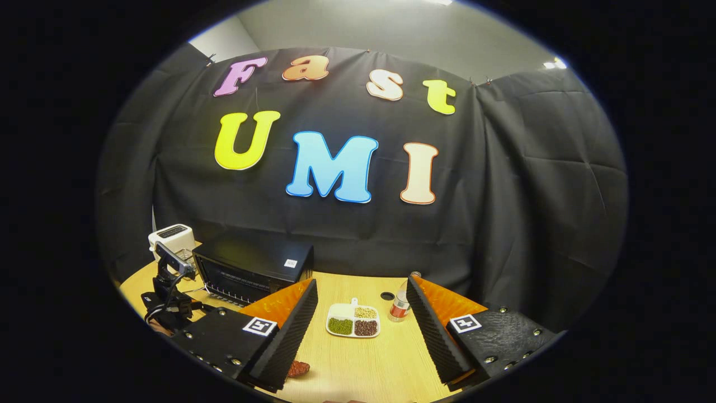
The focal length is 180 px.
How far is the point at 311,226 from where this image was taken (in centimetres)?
66.1

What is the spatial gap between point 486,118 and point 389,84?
563 millimetres

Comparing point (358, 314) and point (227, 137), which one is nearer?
point (358, 314)

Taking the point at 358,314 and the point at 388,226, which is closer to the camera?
the point at 358,314

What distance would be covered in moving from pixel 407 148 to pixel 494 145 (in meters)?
0.481

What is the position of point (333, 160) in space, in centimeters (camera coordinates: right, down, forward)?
(-9.5, -19.3, 64.5)

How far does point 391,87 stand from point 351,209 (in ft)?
2.133

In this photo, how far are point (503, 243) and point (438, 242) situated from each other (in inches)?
12.27

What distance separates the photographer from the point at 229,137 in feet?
1.862

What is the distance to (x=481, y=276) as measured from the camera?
0.618m

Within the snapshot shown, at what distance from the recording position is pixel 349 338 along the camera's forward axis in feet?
1.145

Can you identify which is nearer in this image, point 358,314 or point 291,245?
point 358,314

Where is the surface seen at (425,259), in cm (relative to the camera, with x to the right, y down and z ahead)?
(30.0, 27.5, 73.7)

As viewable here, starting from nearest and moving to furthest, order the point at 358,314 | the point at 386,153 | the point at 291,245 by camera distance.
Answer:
the point at 358,314, the point at 291,245, the point at 386,153

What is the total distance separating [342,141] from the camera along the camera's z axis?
64.2cm

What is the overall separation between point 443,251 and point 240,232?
2.831 feet

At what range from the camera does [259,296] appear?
1.330ft

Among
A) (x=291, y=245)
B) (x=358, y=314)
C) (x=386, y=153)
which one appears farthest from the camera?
(x=386, y=153)

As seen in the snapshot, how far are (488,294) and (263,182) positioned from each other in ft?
3.580

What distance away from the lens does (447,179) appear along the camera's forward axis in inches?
27.99

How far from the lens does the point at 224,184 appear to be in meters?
0.591

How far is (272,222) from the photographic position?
0.638 meters

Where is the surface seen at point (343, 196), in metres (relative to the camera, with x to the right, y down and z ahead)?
(-0.057, -0.039, 0.665)
